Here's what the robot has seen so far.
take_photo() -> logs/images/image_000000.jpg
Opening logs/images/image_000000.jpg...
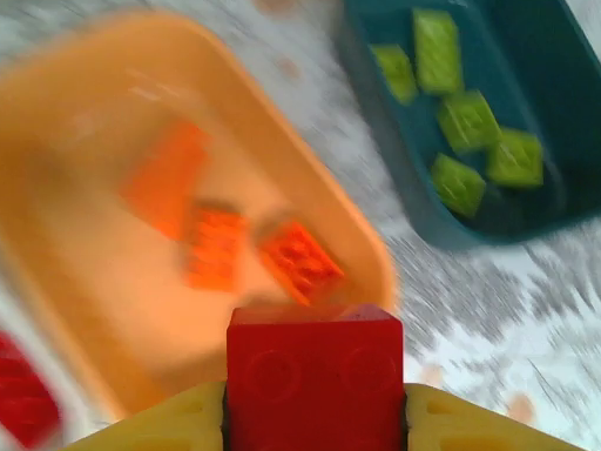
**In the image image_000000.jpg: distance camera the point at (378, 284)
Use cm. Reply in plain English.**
The image puts the point at (378, 284) at a depth of 25.5 centimetres.

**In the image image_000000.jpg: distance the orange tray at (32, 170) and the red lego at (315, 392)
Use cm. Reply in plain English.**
Straight-line distance, the orange tray at (32, 170) to the red lego at (315, 392): 28.6 centimetres.

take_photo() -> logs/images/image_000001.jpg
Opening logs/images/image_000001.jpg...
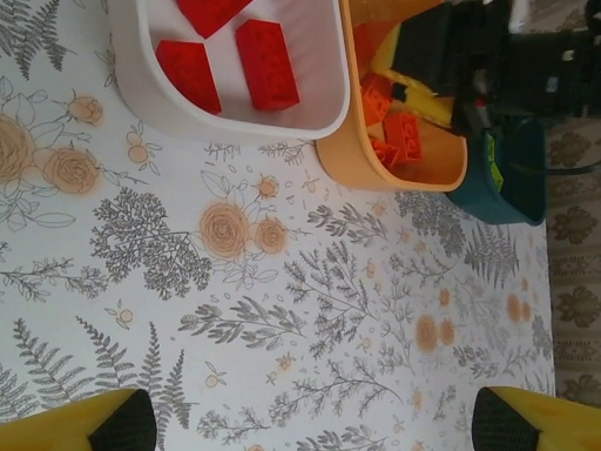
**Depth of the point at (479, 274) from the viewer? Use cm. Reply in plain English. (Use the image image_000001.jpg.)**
The distance between the lens and the point at (479, 274) is 57.1 centimetres.

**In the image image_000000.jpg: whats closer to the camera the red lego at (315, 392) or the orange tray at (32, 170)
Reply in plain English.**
The red lego at (315, 392) and the orange tray at (32, 170) differ in depth, and the closer of them is the red lego.

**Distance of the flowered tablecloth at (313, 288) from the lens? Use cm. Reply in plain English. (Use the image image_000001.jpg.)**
The camera is separated from the flowered tablecloth at (313, 288) by 37.8 centimetres.

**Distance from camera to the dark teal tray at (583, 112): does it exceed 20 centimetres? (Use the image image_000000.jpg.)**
yes

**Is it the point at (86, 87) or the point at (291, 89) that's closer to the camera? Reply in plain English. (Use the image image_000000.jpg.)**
Of the two, the point at (86, 87) and the point at (291, 89), the one nearest the camera is the point at (86, 87).

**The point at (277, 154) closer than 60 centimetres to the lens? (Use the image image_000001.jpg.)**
yes

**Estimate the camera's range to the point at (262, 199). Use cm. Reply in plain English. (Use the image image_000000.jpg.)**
Along the camera's viewing axis, the point at (262, 199) is 31.7 centimetres out.

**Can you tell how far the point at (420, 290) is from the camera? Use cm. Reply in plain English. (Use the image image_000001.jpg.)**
Relative to the camera, the point at (420, 290) sits at a depth of 48.1 centimetres.

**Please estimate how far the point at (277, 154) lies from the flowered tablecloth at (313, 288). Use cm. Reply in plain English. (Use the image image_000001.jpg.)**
The distance from the point at (277, 154) to the flowered tablecloth at (313, 288) is 11.4 centimetres.

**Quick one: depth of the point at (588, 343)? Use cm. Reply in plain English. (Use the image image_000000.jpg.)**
The depth of the point at (588, 343) is 32.5 centimetres.

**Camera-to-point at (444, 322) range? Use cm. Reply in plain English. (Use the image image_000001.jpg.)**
The distance from the camera to the point at (444, 322) comes out to 50.0 centimetres.

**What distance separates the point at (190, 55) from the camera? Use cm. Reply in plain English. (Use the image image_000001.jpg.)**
The distance from the camera to the point at (190, 55) comes out to 30.2 centimetres.

